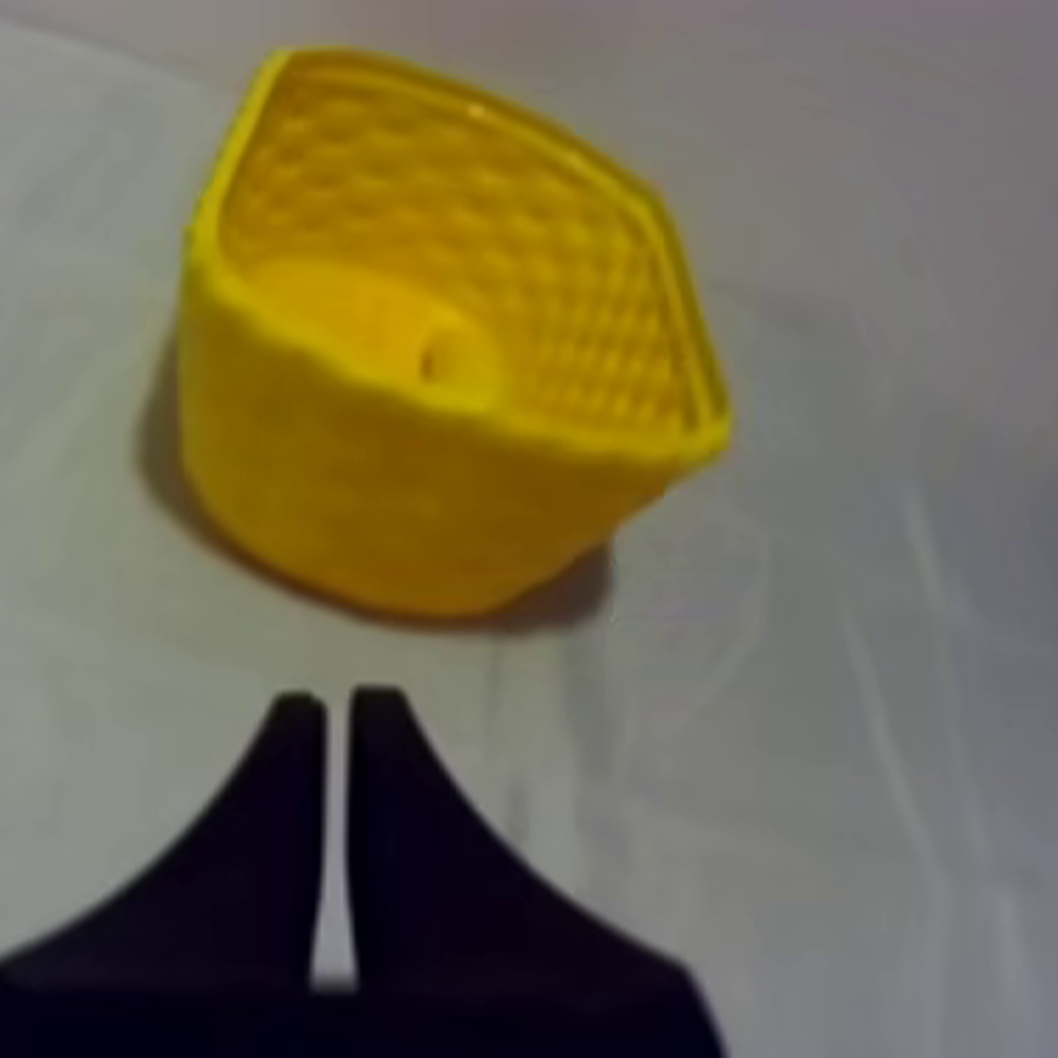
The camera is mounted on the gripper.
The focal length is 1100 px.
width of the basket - 6.3 in
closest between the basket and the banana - the basket
